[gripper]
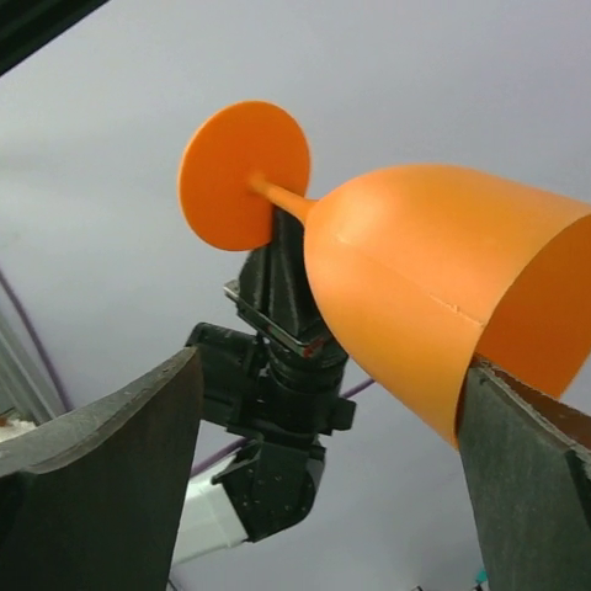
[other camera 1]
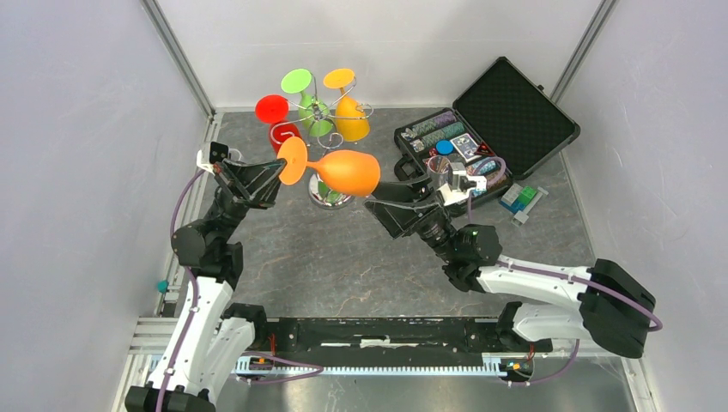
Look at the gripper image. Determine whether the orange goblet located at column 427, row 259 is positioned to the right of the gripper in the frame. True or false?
true
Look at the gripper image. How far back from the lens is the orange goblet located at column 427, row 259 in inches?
Close to 5.5 inches.
